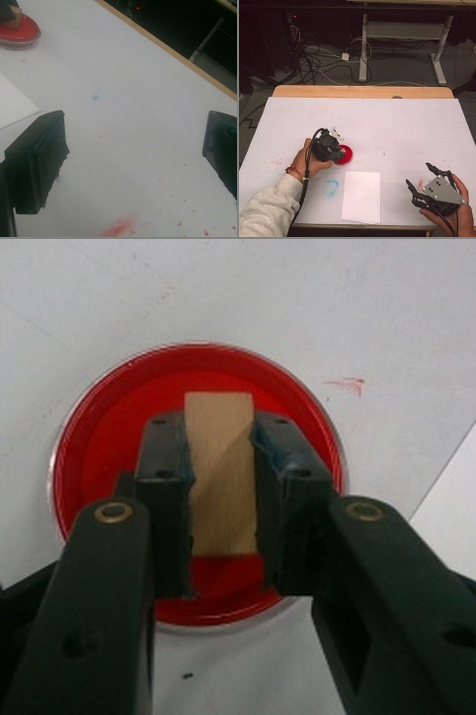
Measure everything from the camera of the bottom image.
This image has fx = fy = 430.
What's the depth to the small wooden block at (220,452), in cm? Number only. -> 9.0
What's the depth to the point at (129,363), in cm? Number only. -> 11.6
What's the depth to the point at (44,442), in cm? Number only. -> 12.4
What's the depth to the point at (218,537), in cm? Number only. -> 9.2
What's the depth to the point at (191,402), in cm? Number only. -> 8.7
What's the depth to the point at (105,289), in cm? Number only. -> 13.7
